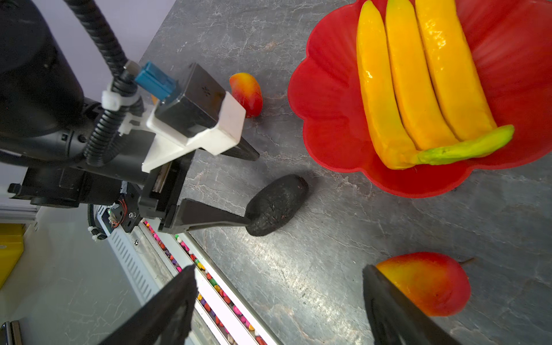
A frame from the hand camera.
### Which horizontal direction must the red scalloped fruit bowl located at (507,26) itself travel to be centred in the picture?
Left.

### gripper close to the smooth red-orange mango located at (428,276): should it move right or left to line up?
Right.

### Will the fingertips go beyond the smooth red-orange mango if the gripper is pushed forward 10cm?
Yes.

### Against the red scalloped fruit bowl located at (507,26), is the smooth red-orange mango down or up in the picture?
Down.

